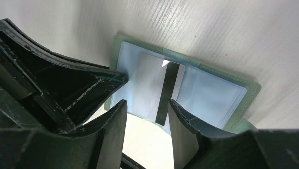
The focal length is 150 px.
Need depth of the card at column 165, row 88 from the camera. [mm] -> 183mm from the camera.
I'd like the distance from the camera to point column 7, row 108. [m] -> I'd estimate 0.102m.
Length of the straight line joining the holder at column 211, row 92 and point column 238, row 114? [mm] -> Roughly 38mm in a straight line.
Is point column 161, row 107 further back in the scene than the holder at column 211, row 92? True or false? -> true
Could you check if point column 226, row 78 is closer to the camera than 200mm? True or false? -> true
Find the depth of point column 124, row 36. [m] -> Approximately 0.177m.
